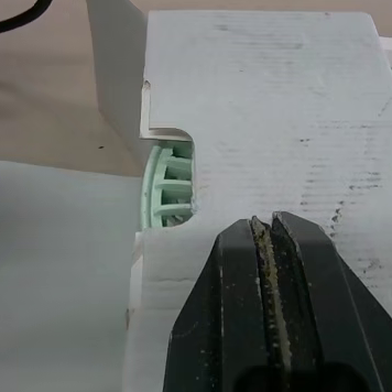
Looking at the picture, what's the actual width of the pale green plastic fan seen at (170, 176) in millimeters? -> 13 mm.
